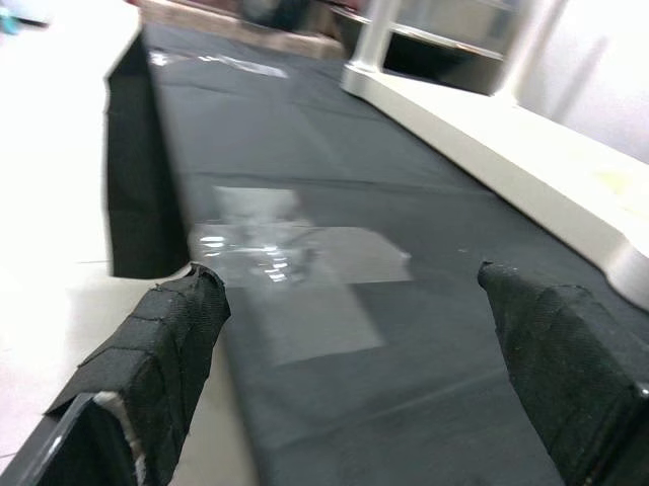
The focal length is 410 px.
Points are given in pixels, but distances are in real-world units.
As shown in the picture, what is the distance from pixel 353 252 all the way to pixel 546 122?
57.9 centimetres

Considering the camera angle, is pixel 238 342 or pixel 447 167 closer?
pixel 238 342

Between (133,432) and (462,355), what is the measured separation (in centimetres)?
17.2

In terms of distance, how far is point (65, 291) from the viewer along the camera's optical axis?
3.363 feet

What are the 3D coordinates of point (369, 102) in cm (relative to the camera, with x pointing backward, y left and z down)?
(-61.7, -6.2, -20.7)

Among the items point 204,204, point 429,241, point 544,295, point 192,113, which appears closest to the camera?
point 544,295

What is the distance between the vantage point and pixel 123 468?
0.204ft

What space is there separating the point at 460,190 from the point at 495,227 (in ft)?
0.217

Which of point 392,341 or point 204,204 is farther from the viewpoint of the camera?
point 204,204

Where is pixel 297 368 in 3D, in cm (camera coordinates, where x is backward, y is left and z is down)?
(-17.1, 1.2, 5.2)

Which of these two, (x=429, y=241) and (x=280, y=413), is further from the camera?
(x=429, y=241)

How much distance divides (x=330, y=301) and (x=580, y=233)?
0.260 meters

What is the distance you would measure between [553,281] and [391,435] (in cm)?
9.8

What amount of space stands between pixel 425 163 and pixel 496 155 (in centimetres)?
7.2

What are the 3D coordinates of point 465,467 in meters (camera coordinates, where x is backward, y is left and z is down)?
(-0.149, -0.050, 0.082)

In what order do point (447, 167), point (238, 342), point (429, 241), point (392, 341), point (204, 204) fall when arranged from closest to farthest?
point (238, 342), point (392, 341), point (204, 204), point (429, 241), point (447, 167)

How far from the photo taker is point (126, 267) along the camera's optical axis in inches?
35.38

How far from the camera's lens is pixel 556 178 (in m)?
0.410

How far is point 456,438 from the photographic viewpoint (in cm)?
15.9

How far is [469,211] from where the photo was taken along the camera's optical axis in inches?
14.51

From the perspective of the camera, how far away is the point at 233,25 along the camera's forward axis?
104.0 cm

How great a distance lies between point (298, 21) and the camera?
1132mm

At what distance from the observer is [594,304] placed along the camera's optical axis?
7.4cm
